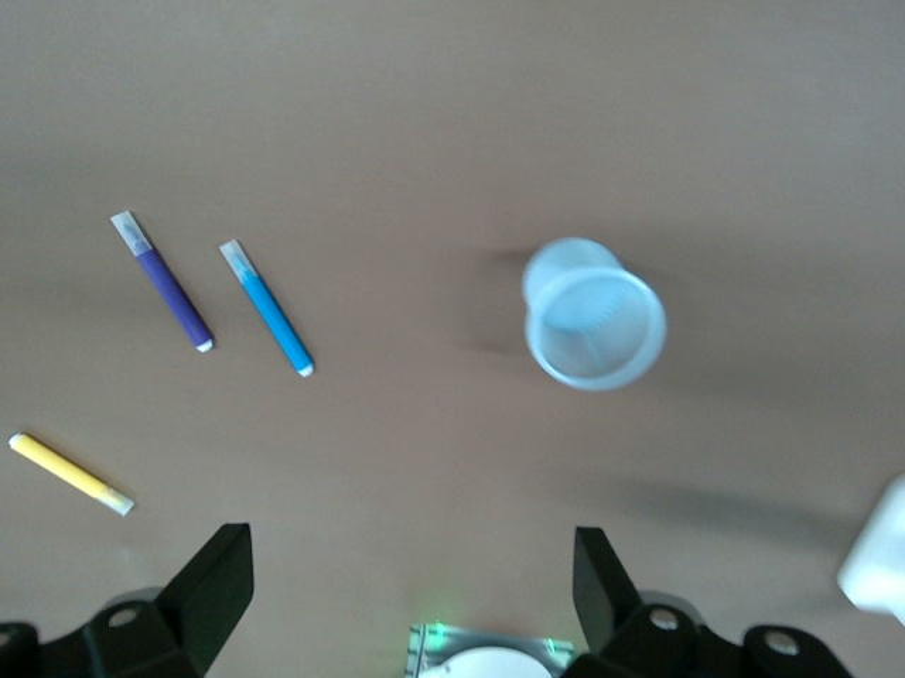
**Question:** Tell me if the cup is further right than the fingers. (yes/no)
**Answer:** Yes.

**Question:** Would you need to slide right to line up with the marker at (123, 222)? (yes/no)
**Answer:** No.

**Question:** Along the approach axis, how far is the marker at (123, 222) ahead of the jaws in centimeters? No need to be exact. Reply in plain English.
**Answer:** 30cm forward.

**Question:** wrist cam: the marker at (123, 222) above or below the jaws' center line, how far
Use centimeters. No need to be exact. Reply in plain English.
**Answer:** Estimate: 12cm up.

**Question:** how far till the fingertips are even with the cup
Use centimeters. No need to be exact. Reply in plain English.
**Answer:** I'd say 30cm.

